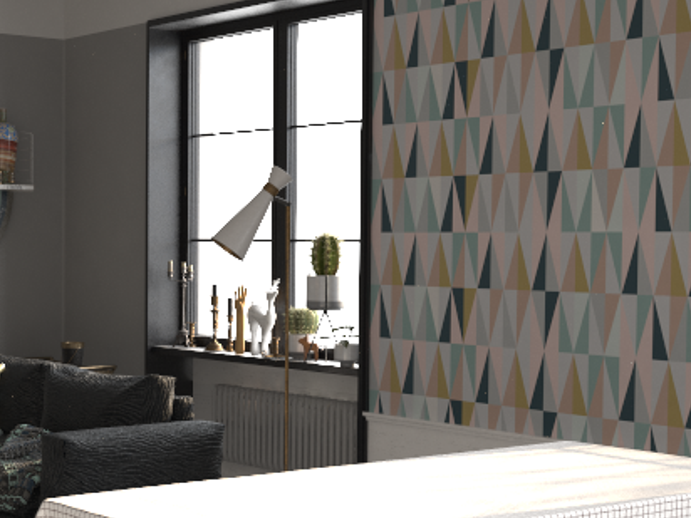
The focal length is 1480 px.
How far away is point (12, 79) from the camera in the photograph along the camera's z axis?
8.79m

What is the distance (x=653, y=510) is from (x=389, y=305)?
3367 millimetres

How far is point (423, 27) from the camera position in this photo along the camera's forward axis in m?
6.73

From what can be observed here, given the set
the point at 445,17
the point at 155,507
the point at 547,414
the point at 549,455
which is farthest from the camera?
the point at 445,17

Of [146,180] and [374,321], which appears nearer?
[374,321]

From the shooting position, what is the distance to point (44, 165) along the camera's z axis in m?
8.94

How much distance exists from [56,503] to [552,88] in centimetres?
345

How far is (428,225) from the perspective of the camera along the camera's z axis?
670 cm

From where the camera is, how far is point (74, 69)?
8.94m

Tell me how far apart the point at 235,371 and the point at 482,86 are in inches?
98.8

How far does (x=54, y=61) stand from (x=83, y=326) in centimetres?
163

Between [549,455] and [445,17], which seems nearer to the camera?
[549,455]

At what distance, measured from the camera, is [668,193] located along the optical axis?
5766 millimetres

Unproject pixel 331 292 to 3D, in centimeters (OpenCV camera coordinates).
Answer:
(-7, 16, 717)

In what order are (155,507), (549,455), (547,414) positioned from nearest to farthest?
(155,507), (549,455), (547,414)

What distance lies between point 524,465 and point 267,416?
12.8 feet

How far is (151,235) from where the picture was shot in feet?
27.2

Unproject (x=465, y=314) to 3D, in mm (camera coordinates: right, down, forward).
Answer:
(514, 242, 6534)

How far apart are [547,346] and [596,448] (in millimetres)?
1732

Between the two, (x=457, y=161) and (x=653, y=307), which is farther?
(x=457, y=161)

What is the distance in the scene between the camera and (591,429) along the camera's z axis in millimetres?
6026

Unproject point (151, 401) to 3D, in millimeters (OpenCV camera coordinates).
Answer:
(-863, 636, 6561)

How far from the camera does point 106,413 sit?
659cm
